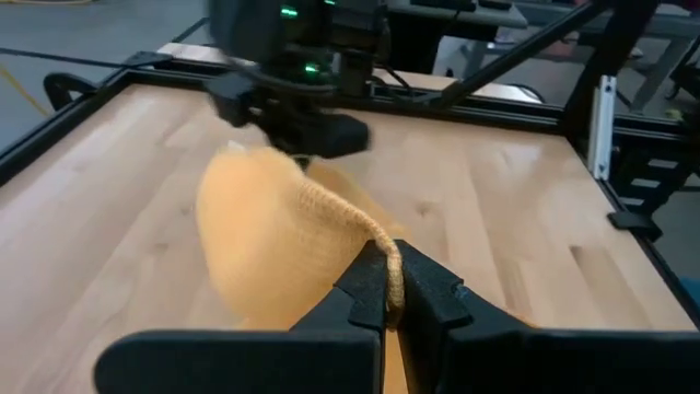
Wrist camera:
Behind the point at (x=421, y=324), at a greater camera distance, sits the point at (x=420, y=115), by 0.51 m.
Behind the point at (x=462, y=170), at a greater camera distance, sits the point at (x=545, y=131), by 0.10 m.
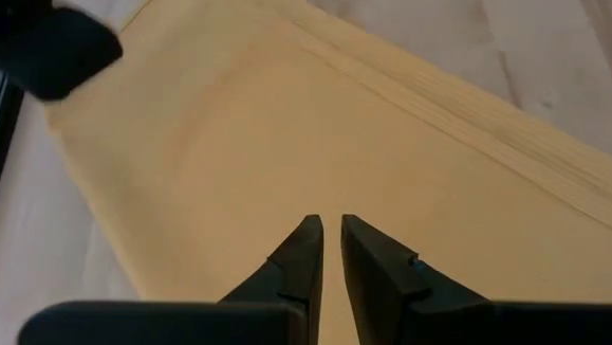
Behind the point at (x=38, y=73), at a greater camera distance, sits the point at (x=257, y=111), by 0.07 m.
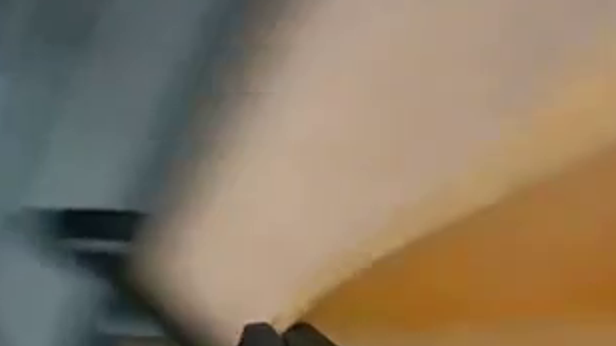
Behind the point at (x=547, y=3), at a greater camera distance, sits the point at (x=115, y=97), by 1.25 m.
